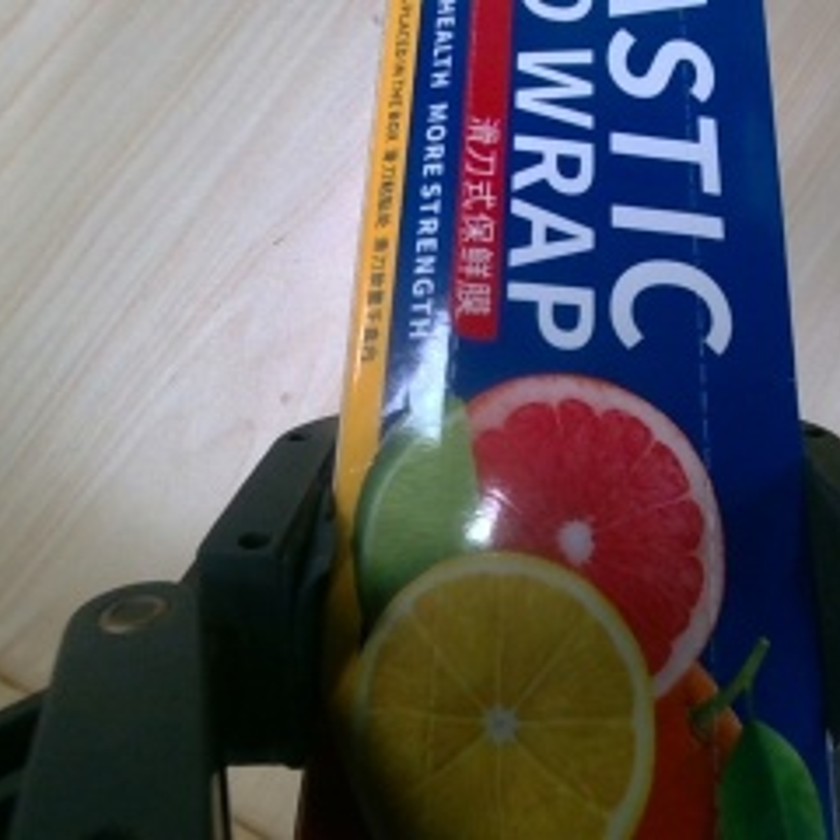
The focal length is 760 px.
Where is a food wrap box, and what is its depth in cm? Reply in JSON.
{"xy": [575, 670], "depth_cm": 7.8}
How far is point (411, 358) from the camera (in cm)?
8.9
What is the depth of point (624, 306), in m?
0.093
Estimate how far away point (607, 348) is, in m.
0.091
